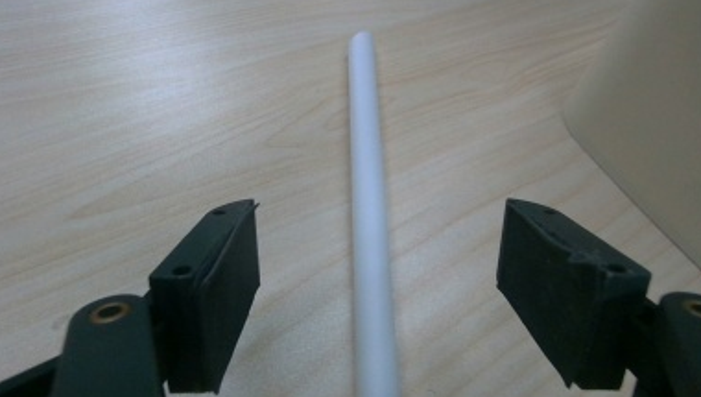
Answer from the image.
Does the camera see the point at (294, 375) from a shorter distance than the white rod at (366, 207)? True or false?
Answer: true
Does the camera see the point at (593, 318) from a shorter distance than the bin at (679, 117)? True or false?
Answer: true
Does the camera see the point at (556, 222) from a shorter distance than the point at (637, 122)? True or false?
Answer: true
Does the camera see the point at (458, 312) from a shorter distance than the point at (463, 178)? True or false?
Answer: true
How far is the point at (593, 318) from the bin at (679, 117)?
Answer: around 0.109 meters
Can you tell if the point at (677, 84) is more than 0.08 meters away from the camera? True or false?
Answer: true
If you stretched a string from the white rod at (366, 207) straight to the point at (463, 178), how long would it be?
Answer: around 0.045 meters
